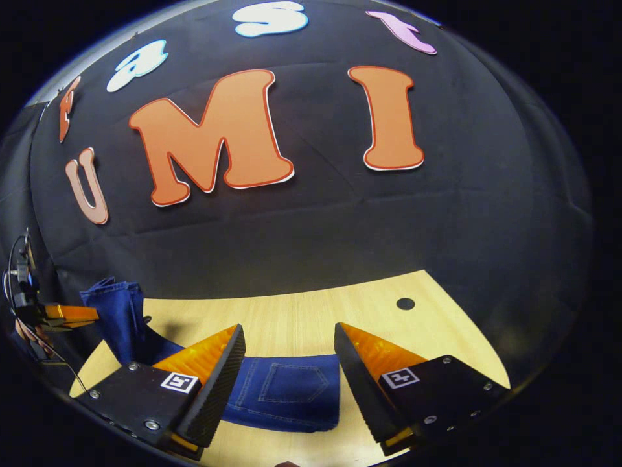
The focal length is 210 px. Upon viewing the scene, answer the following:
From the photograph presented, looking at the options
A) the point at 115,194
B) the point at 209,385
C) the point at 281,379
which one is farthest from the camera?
the point at 115,194

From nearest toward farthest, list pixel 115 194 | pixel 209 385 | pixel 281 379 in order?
pixel 209 385, pixel 281 379, pixel 115 194

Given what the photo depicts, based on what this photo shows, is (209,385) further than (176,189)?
No

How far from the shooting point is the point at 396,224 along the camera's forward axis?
1.639ft

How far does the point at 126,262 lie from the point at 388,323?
32.48 inches

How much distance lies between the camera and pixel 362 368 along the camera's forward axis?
85 millimetres

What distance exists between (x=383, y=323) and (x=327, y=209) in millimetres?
340

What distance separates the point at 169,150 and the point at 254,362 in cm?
55.9

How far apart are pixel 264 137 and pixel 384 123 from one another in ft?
0.831

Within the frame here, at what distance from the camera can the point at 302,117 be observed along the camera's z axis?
13.63 inches

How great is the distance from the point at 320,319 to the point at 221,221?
370 mm

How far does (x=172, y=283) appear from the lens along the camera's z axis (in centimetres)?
54.9

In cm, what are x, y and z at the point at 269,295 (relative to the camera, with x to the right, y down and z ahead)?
(-12.4, 21.9, 60.8)

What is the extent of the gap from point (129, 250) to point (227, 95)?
0.580m

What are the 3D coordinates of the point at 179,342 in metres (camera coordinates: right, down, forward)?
(-0.350, 0.345, 0.410)

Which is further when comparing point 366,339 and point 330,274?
point 330,274

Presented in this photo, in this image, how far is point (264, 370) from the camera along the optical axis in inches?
13.14

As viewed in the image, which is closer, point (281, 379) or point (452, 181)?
point (281, 379)

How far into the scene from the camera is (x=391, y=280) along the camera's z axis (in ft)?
2.012

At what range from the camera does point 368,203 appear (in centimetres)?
46.0

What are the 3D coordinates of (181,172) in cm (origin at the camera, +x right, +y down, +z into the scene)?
(-27.5, -15.6, 36.8)

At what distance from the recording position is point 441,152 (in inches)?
15.77

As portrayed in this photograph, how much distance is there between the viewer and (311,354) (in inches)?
14.98
